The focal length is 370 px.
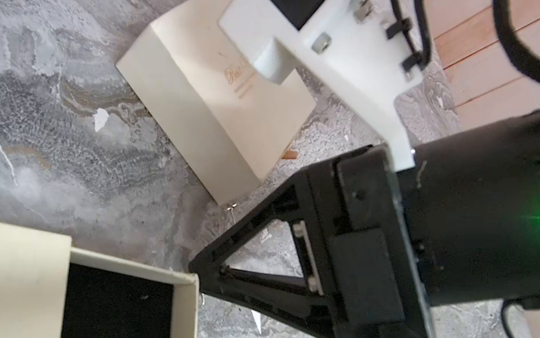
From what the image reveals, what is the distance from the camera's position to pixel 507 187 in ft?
0.385

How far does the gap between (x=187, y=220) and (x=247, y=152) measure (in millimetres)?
47

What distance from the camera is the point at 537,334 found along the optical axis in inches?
25.76

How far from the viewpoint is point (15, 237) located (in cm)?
10.2

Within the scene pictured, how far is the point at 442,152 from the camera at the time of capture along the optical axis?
5.07 inches

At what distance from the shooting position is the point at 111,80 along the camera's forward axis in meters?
0.190

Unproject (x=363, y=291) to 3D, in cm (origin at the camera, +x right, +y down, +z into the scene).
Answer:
(2.6, 3.4, 11.2)

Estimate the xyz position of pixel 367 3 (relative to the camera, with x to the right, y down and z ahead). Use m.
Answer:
(0.032, -0.053, 0.145)

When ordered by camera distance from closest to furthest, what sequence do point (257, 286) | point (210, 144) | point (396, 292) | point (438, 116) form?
point (396, 292) → point (257, 286) → point (210, 144) → point (438, 116)

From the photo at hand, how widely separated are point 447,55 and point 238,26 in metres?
0.682

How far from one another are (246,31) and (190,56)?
5.5cm

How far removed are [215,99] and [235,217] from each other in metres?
0.069

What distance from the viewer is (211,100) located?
0.187 metres

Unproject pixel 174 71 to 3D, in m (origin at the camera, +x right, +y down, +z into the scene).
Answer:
(-0.047, -0.043, 0.180)

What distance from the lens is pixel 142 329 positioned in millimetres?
142

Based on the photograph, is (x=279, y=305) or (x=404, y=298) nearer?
(x=404, y=298)

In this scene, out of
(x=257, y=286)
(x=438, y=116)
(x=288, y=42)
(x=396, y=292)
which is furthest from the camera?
(x=438, y=116)

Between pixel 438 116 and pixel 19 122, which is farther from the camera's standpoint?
pixel 438 116

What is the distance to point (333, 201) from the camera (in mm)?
132

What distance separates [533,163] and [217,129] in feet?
0.401

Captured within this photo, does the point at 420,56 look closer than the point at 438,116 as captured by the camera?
Yes

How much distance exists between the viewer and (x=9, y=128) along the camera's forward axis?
0.471ft

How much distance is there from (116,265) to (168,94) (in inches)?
3.47
